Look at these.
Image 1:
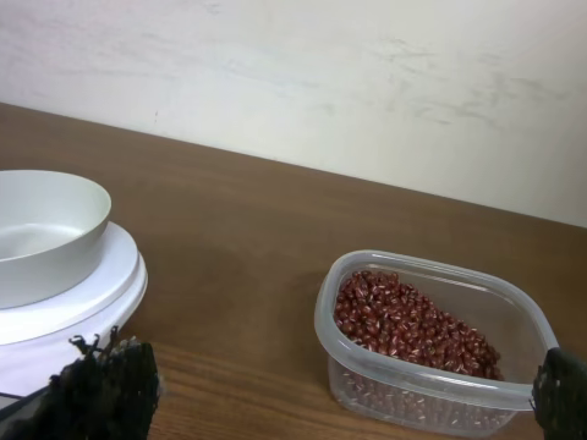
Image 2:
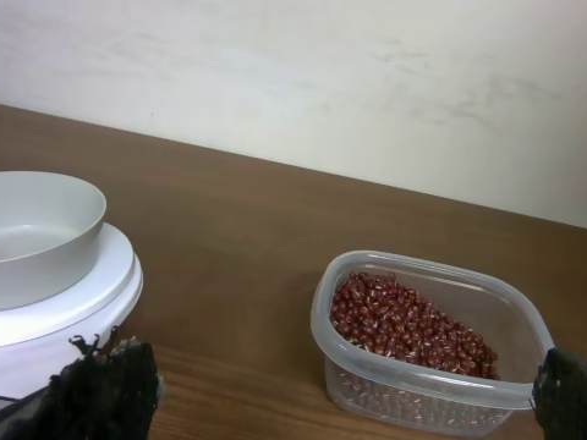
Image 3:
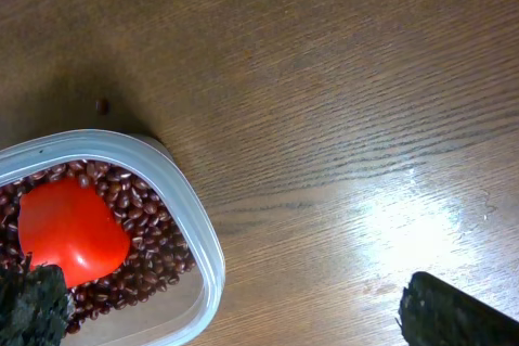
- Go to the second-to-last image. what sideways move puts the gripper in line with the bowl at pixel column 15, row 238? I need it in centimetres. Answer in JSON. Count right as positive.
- {"right_cm": -26.0}
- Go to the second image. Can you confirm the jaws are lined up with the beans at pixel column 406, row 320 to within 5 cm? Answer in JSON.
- {"answer": false}
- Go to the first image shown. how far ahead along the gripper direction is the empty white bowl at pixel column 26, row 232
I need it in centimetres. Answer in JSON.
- {"answer_cm": 20.1}
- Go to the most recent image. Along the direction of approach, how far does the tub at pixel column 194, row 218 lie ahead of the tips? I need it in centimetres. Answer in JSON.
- {"answer_cm": 5.5}
